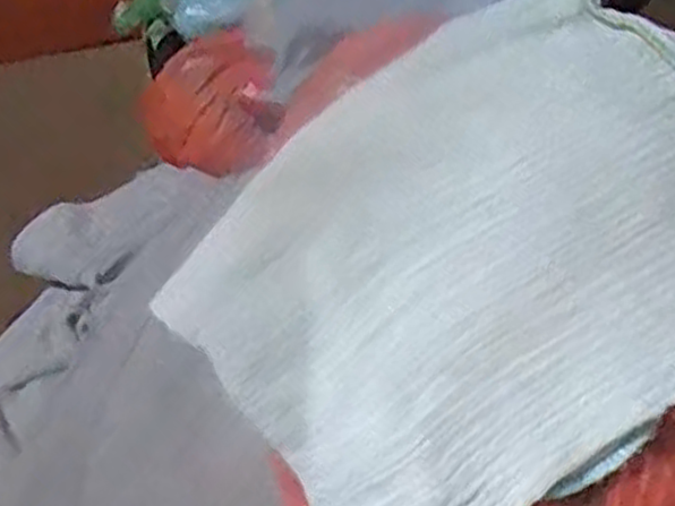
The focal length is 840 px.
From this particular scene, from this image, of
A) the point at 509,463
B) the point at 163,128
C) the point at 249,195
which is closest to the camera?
the point at 509,463

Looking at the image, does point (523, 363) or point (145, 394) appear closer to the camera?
point (523, 363)

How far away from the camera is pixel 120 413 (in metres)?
0.452

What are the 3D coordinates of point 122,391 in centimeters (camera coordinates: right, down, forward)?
(-11.7, 7.5, 45.9)

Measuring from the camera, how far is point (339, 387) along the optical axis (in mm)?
301

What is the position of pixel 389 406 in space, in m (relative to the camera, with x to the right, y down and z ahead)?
(0.018, 0.054, 0.293)

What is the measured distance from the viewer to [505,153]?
0.318 metres

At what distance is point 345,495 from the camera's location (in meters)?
0.294

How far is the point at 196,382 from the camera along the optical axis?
45.4 cm

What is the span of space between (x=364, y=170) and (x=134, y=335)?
21.2 centimetres

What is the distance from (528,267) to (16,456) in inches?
11.60

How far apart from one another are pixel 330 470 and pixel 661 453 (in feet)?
0.392

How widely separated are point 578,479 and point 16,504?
0.938 feet

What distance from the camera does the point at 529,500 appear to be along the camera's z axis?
0.280 metres

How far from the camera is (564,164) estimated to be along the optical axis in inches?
12.36

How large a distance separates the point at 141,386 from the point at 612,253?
270 millimetres

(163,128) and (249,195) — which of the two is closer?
(249,195)

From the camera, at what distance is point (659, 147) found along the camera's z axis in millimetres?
322

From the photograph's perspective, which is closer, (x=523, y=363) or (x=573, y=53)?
(x=523, y=363)

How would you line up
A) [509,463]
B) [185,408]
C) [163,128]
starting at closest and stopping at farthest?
[509,463] < [185,408] < [163,128]

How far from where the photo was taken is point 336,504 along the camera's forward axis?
0.968ft

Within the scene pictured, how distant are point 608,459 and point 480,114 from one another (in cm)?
13.8

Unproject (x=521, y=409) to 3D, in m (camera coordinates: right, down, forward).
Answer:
(0.064, 0.055, 0.289)
